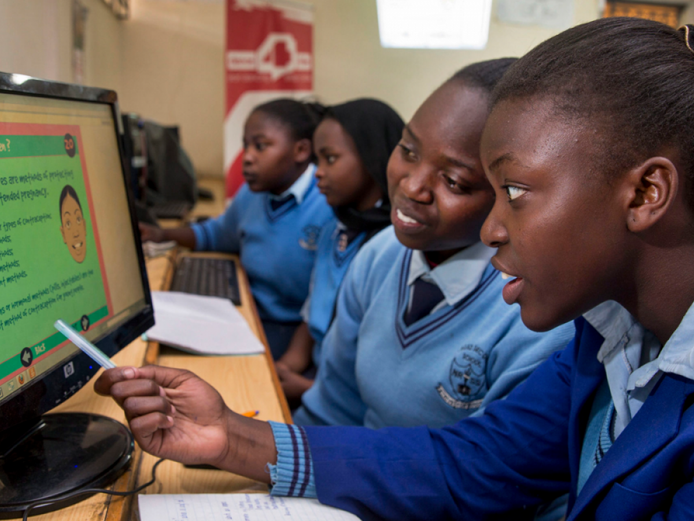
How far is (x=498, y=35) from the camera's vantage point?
3.57 metres

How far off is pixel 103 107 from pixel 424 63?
322 centimetres

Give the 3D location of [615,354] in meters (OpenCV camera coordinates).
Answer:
(0.29, 0.10, 0.64)

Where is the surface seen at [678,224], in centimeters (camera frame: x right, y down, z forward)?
(30, -3, 53)

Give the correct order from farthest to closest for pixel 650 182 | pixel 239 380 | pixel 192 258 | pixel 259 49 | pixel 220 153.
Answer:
pixel 220 153 > pixel 259 49 > pixel 192 258 > pixel 239 380 > pixel 650 182

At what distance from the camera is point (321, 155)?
167cm

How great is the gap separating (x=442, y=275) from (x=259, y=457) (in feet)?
1.35

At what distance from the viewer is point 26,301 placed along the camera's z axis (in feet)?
1.91

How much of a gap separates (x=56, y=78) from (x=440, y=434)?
207 cm

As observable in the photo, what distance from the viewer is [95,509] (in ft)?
1.89

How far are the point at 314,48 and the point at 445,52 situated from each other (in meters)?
0.83

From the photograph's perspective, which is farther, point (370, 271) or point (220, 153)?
point (220, 153)

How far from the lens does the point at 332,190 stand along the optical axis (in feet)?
5.36

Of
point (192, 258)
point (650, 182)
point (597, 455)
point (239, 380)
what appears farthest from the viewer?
point (192, 258)

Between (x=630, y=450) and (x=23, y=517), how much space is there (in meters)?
0.57

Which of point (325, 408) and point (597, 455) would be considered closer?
point (597, 455)

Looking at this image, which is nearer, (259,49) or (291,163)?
(291,163)

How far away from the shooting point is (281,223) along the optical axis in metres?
1.88

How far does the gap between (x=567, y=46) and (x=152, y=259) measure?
145 centimetres

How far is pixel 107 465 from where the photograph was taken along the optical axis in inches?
24.7

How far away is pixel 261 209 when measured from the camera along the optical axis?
1958mm

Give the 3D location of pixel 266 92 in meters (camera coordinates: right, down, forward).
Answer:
(-0.48, -1.00, 3.44)

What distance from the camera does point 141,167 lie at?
232 centimetres
